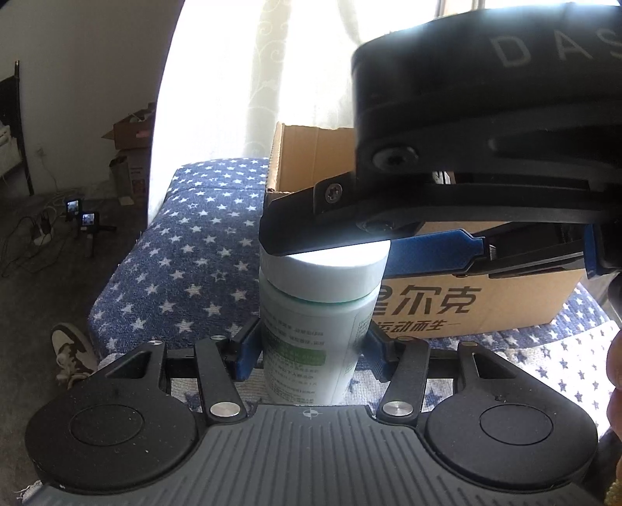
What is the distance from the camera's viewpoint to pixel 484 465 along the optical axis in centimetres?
3.8

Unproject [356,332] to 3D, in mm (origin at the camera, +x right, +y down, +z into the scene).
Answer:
(17, 29, 109)

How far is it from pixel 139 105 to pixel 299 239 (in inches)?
59.84

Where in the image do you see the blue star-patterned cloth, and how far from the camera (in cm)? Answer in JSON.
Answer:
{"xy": [174, 252], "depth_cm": 24.7}

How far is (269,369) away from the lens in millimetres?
130

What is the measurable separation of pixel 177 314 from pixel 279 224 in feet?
0.468

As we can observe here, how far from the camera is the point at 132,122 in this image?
913 millimetres

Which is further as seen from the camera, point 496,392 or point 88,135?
point 88,135

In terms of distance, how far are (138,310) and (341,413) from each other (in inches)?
7.49

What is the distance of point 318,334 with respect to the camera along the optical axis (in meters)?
0.105

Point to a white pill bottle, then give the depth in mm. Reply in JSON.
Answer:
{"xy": [311, 331], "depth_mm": 104}

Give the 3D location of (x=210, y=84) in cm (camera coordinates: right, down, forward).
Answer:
(-16.9, -28.2, 39.8)

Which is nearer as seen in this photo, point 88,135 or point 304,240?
point 304,240

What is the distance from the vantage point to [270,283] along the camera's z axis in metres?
0.104

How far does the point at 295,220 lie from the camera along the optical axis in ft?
0.269

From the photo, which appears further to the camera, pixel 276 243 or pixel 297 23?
pixel 297 23

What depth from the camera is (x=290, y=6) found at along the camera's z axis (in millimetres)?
626

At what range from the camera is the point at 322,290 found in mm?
94

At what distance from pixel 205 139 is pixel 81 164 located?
1330 millimetres
